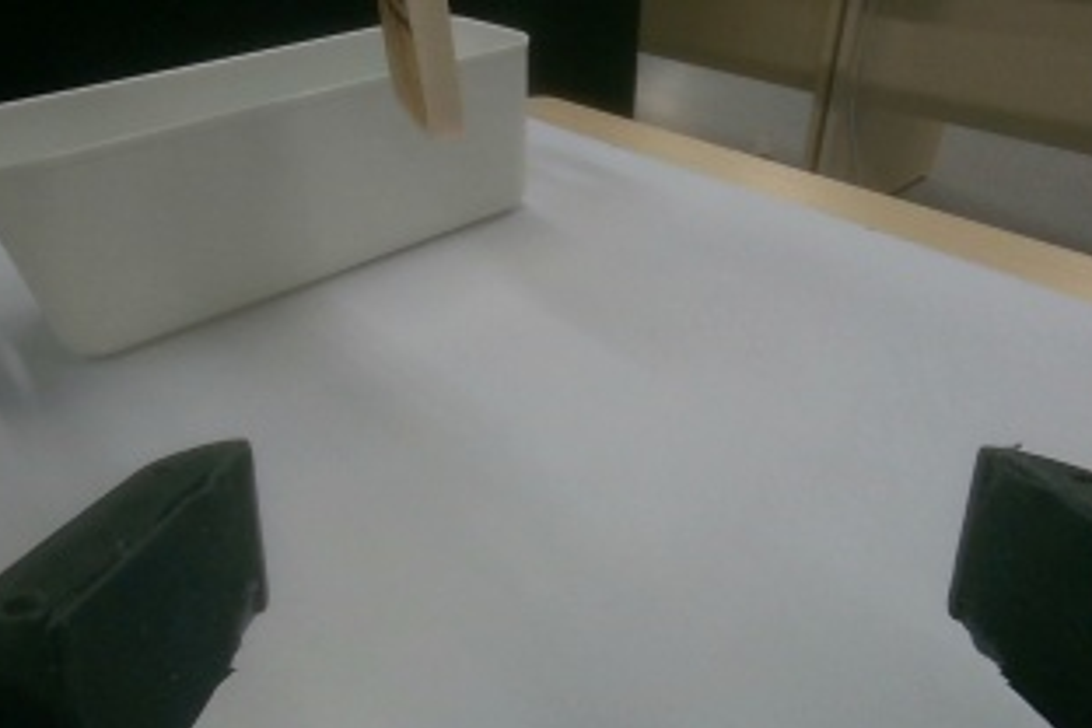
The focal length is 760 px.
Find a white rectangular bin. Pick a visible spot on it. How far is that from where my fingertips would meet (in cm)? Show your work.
Where the fingertips would meet: at (594, 464), depth ≈ 11.2 cm
White rectangular bin: at (250, 173), depth ≈ 34.7 cm
Ahead = object depth − fingertip depth = 34.7 − 11.2 = 23.5 cm
Right of the fingertips ≈ -13.9 cm
Down from the fingertips ≈ -11.9 cm
Total distance = √(ahead² + right² + down²) = √(23.5² + (-13.9)² + (-11.9)²) = 29.8 cm
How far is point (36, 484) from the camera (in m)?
0.289
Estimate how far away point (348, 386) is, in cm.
32.9
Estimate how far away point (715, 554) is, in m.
0.247
